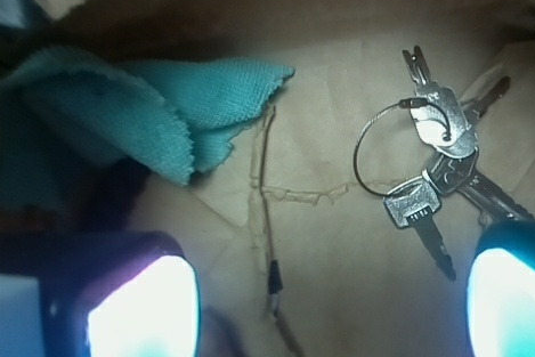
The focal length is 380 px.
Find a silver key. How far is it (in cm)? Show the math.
Pixel: (460, 145)
Edge pixels: (403, 54), (460, 157)
Apparent size = √((460 − 403)² + (157 − 54)²) = 118 px
Physical size ≈ 5.7 cm
Depth = focal length × physical size / apparent size = 380 × 5.7 / 118 = 18.4 cm
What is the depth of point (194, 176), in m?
0.17
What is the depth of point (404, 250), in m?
0.17
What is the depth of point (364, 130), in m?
0.18
